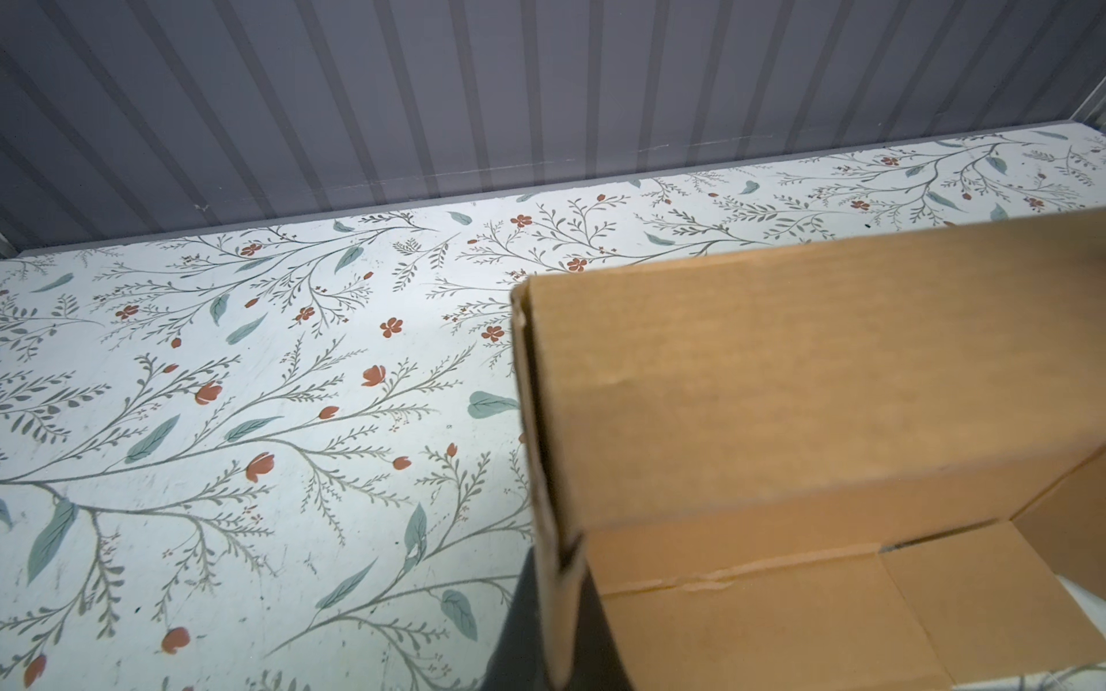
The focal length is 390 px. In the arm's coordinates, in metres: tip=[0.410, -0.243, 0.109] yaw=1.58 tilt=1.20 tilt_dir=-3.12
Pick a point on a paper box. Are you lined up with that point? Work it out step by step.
Paper box: at (807, 383)
Where the gripper would land if lowered vertically: (560, 628)
Offset right in the picture ≈ 0.041 m
Offset up in the picture ≈ 0.010 m
Picture right, in the arm's axes = (cos(yaw), sin(yaw)) = (cos(1.58), sin(1.58)) = (-0.009, 1.000)
Picture up, in the arm's axes = (-sin(yaw), cos(yaw)) = (-1.000, -0.009)
Move = offset right · picture right + offset up · picture up = 0.041 · (-0.009, 1.000) + 0.010 · (-1.000, -0.009) = (-0.010, 0.041) m
New position = tip + move = (0.410, -0.243) + (-0.010, 0.041) = (0.400, -0.202) m
Length of the move = √((-0.010)² + 0.041²) = 0.042 m
Lined up (within 0.02 m)? 0.042 ≥ 0.02, so no
